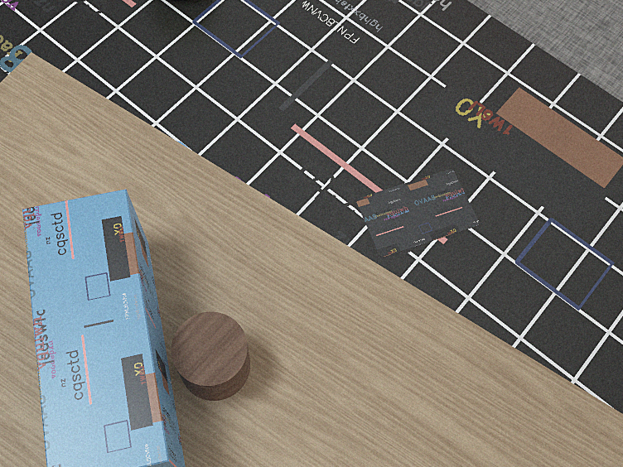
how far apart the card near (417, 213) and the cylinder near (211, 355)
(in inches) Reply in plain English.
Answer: I'd say 8 in.
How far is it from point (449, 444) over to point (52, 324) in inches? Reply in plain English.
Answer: Straight line: 11 in.
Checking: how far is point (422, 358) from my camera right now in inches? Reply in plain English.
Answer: 22 in or so.
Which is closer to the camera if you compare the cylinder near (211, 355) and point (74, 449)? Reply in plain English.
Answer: Point (74, 449) is closer to the camera.
